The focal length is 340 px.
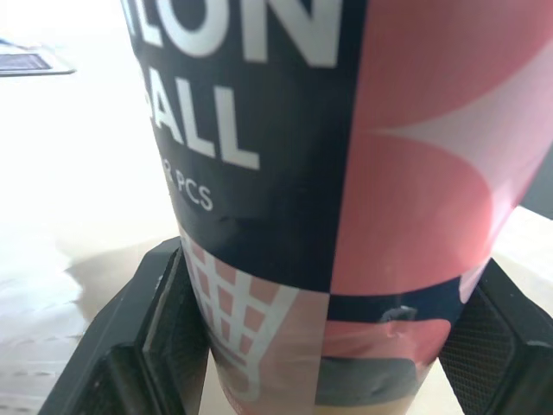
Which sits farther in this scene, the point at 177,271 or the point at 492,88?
the point at 177,271

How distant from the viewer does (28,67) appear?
0.358 m

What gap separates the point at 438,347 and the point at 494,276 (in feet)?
0.059

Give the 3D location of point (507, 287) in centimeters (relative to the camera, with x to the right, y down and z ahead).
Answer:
(4.4, 1.5, 6.4)

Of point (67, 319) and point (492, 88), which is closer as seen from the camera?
point (492, 88)

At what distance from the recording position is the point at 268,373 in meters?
0.061

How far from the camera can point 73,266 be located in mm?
145

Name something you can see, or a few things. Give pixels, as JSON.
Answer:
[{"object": "tube", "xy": [303, 130]}]

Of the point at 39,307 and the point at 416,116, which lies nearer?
the point at 416,116

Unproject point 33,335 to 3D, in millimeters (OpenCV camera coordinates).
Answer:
(-84, 44, 116)

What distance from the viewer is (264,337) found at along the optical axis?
57 millimetres

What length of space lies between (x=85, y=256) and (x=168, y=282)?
0.109 meters

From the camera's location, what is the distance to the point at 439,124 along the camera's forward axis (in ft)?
0.132

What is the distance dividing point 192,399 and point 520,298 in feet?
0.210

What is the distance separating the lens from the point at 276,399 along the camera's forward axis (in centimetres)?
6.4

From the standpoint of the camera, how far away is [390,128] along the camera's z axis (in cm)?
4.0

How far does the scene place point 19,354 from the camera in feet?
0.359

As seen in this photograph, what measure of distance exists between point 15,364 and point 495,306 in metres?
0.134
